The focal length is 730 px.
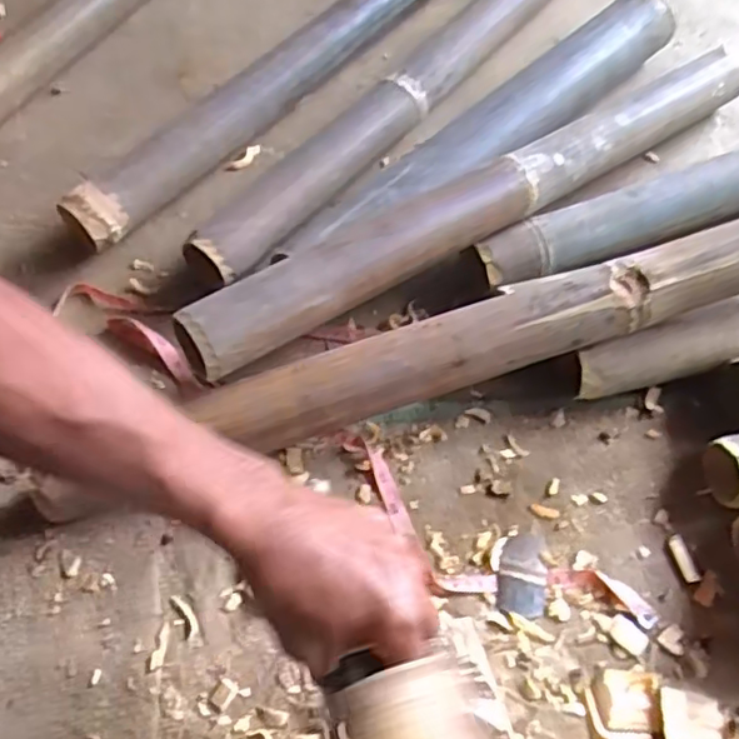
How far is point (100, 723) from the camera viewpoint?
51.3 centimetres

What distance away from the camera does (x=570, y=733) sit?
52.0cm

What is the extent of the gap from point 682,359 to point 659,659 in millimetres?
228

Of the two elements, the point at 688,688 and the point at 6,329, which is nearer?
the point at 6,329

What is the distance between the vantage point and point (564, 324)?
21.61 inches

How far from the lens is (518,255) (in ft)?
2.056

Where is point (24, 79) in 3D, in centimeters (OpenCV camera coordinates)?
(-35.5, -29.9, 73.6)

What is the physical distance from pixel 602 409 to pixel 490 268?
0.151 meters

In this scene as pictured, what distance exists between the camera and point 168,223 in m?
0.690

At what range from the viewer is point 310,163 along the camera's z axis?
657mm

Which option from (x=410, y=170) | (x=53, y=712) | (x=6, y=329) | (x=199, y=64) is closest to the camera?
(x=6, y=329)

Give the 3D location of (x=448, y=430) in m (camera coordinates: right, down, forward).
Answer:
(0.065, 0.050, 0.612)

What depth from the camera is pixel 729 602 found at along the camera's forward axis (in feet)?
1.835

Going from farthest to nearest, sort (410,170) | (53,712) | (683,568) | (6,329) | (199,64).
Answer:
1. (199,64)
2. (410,170)
3. (683,568)
4. (53,712)
5. (6,329)

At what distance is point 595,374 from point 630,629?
0.191 m

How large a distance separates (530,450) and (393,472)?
0.114 metres

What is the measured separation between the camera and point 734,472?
1.849 ft

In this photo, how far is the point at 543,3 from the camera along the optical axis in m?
0.786

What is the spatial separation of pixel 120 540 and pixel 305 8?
0.605 metres

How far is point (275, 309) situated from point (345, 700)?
27.6 centimetres

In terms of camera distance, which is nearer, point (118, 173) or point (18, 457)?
point (18, 457)

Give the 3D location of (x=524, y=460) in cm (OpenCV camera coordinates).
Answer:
(12.5, 7.3, 60.1)

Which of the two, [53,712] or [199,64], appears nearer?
[53,712]
